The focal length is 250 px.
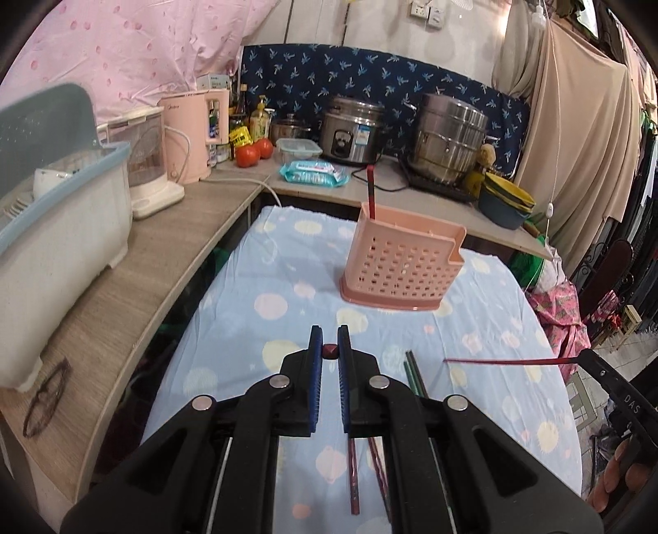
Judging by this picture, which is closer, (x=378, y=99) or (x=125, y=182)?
(x=125, y=182)

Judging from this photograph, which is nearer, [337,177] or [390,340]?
[390,340]

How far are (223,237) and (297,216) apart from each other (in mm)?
182

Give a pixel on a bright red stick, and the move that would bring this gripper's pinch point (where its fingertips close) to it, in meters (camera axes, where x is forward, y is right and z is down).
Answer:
(506, 362), offset (0.211, 0.311, 0.135)

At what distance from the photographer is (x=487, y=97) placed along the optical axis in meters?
0.84

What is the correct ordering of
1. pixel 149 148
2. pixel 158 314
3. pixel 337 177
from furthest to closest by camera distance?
1. pixel 337 177
2. pixel 149 148
3. pixel 158 314

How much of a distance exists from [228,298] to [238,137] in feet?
2.50

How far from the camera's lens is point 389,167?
1.02m

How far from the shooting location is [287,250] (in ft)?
1.53

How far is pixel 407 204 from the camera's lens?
2.356 ft

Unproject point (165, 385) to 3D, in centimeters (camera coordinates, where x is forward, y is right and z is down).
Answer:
(23.6, -19.9, 14.5)

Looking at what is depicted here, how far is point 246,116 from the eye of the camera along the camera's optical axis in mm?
872

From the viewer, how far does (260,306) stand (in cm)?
35.8

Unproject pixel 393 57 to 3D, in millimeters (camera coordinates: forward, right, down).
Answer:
(808, 282, -928)

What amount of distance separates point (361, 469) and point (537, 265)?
1052 millimetres

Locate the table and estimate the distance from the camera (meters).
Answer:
(230, 312), 0.340 meters

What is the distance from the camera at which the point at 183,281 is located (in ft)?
1.04

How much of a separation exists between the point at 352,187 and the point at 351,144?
0.22 meters

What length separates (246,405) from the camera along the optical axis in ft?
0.20
